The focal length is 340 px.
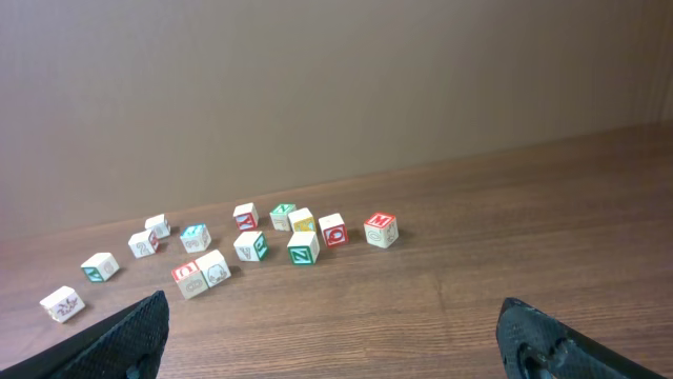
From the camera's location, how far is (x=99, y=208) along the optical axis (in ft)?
2.247

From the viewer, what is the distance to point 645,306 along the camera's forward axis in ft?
0.922

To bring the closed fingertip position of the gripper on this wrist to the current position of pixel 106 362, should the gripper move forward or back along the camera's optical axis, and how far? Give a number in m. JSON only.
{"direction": "back", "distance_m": 0.025}

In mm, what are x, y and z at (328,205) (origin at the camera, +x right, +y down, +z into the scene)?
(-7, 28, 561)

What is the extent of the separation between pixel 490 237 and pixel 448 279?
0.089 metres

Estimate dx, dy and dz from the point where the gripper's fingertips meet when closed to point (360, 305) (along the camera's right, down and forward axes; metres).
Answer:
(0.028, 0.086, 0.256)

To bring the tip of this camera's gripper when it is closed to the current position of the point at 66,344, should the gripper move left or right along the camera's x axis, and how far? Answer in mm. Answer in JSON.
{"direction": "left", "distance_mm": 51}

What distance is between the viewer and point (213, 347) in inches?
13.41

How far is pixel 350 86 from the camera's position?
57.0 centimetres

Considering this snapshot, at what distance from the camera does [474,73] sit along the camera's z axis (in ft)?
1.824

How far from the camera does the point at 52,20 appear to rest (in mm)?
536

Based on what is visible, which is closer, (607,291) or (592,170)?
(607,291)

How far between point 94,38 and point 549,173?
0.742 metres

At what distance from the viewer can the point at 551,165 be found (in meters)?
0.519

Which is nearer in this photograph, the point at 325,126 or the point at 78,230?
the point at 325,126

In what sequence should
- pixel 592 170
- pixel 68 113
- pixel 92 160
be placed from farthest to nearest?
1. pixel 92 160
2. pixel 68 113
3. pixel 592 170

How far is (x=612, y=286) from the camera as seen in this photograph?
30.4 centimetres

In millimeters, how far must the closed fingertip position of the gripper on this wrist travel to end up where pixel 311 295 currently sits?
297

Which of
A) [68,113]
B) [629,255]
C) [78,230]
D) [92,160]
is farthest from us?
[78,230]

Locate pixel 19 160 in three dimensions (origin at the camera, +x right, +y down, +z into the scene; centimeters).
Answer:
(-59.7, -5.4, 64.3)

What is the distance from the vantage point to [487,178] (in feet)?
1.736

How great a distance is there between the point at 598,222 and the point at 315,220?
1.175 ft

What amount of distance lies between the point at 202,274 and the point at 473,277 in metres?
0.315

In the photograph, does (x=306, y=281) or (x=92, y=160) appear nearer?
(x=306, y=281)

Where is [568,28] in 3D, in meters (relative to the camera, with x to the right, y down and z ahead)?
(0.366, -0.248, 0.524)

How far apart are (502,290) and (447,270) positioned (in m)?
0.058

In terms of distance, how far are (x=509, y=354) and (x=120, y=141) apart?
0.702 m
